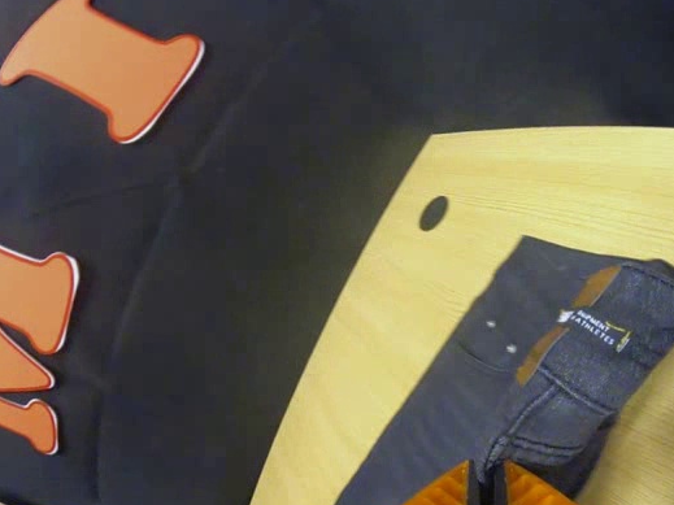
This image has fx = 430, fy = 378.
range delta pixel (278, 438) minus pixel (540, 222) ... 13.0 in.
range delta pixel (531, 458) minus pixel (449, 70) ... -20.0 in.
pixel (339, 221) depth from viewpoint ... 26.6 in.
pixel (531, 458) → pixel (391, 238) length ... 21.1 in.
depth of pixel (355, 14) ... 22.7 in.
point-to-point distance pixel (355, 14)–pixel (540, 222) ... 19.3 in.
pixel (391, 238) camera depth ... 25.3 in.
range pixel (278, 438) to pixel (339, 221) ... 17.9 in.
